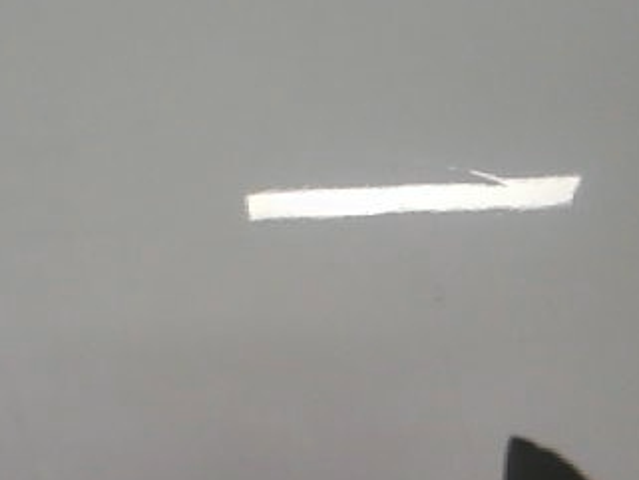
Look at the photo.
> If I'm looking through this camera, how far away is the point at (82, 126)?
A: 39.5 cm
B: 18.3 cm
A
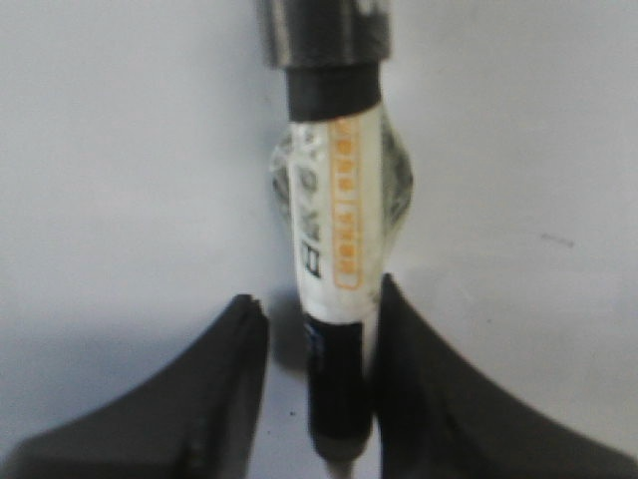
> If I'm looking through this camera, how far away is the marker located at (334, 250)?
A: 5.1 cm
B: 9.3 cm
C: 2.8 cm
B
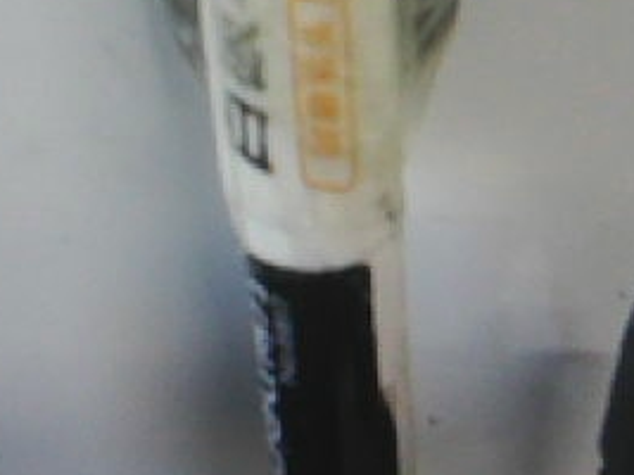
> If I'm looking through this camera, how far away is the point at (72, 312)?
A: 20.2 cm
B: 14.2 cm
B
